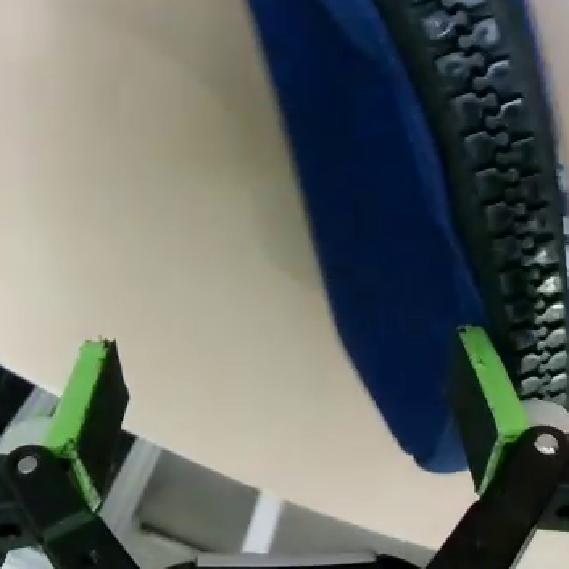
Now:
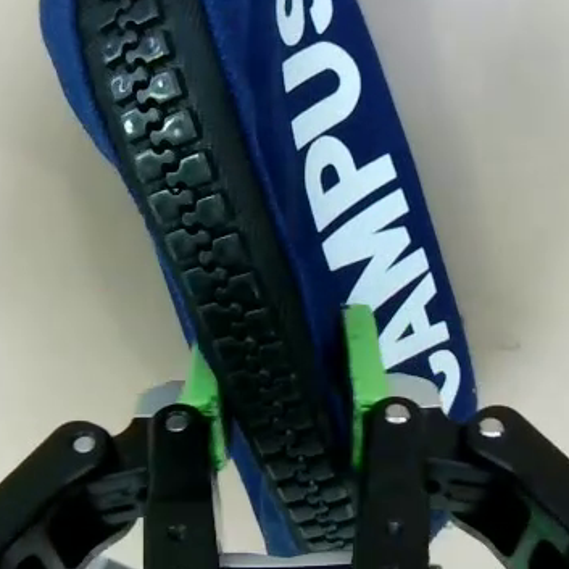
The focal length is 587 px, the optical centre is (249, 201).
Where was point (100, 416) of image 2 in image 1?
[196, 309]
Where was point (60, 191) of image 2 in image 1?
[174, 81]
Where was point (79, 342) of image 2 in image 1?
[182, 234]
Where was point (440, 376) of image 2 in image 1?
hidden
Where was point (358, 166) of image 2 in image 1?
hidden
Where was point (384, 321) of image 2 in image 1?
hidden
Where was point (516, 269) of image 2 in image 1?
out of view
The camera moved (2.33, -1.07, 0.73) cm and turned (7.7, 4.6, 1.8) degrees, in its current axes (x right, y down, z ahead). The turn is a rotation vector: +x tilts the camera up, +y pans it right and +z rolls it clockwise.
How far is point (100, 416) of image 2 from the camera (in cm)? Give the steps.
Same point in image 1: (196, 309)
Lens distortion: too large to triangulate
Depth by eye ≈ 24.5 cm
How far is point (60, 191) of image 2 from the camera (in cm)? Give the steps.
Same point in image 1: (174, 81)
Lens distortion: too large to triangulate
Depth by eye ≈ 21.1 cm
